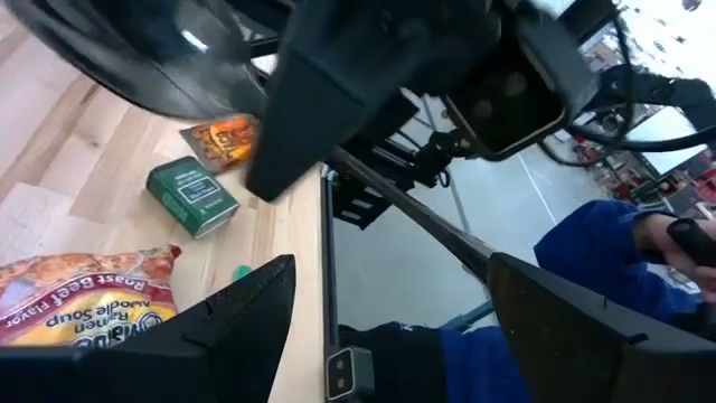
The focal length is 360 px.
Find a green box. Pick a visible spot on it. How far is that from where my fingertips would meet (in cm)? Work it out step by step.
Where the fingertips would meet: pixel (394, 268), depth ≈ 11.0 cm
Green box: pixel (192, 196), depth ≈ 38.6 cm
Ahead = object depth − fingertip depth = 38.6 − 11.0 = 27.6 cm
Right of the fingertips ≈ -19.0 cm
Down from the fingertips ≈ -2.8 cm
Distance = √(ahead² + right² + down²) = √(27.6² + (-19.0)² + (-2.8)²) = 33.6 cm
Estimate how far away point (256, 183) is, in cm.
9.1
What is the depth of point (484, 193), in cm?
305.0
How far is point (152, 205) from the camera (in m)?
0.39
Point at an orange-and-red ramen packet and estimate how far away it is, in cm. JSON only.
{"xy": [77, 297], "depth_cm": 26.5}
